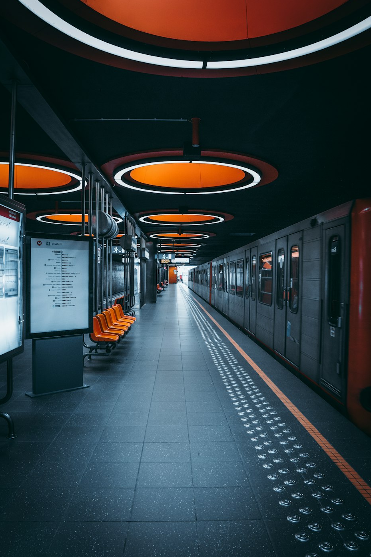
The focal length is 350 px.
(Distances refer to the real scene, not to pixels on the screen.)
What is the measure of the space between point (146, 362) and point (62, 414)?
2.53 metres

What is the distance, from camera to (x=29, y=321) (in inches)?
173

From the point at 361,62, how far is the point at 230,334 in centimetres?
747

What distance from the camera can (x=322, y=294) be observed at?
4.53 m

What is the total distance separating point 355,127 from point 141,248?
45.9ft

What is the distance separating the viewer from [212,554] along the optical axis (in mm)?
2001

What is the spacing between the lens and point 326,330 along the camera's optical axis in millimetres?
4399

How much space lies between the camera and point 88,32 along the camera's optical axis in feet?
9.12

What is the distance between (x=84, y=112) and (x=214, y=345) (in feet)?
18.2

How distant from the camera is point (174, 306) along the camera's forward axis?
19.8m

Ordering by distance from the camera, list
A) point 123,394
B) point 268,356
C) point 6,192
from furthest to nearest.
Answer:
point 6,192 → point 268,356 → point 123,394

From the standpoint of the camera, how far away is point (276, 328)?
22.3ft

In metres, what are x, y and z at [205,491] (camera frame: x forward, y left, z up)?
(2.56, -0.14, -1.55)

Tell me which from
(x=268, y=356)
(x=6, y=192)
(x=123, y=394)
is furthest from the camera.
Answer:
(x=6, y=192)

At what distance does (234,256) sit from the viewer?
39.4ft

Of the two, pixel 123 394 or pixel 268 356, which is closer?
pixel 123 394

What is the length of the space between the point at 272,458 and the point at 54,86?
437cm

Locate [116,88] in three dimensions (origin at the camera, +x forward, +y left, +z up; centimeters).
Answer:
(387, 78, 214)

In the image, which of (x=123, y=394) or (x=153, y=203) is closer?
(x=123, y=394)

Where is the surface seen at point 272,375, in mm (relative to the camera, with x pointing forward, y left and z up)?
(5549, -1386, -1540)

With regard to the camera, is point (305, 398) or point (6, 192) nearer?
point (305, 398)

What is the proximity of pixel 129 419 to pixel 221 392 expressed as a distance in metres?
1.41

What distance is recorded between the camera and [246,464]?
2922 mm
